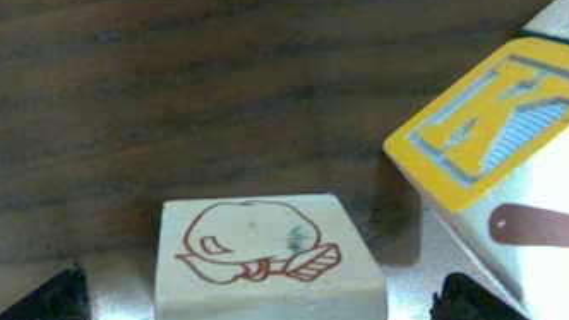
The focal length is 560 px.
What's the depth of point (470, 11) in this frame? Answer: Around 9.5 cm.
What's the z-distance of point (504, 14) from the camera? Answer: Its depth is about 9.6 cm.
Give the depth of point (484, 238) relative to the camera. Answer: Roughly 7.5 cm.
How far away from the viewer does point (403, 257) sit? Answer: The camera is 10.9 cm from point (403, 257).
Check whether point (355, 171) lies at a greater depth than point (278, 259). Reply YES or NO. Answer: YES
